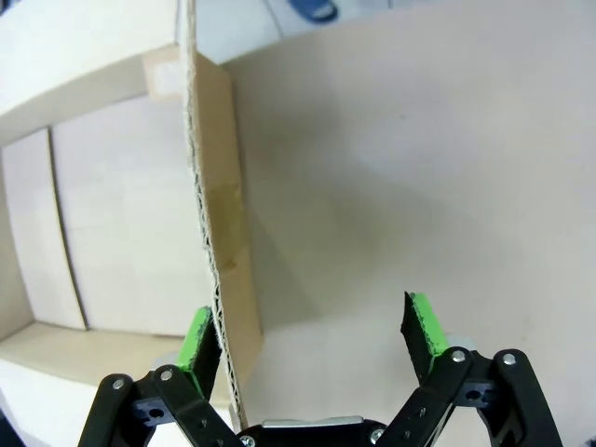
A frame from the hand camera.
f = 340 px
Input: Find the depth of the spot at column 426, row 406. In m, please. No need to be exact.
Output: 0.08 m
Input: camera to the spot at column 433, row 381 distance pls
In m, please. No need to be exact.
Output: 0.09 m
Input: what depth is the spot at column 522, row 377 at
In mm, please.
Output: 79 mm
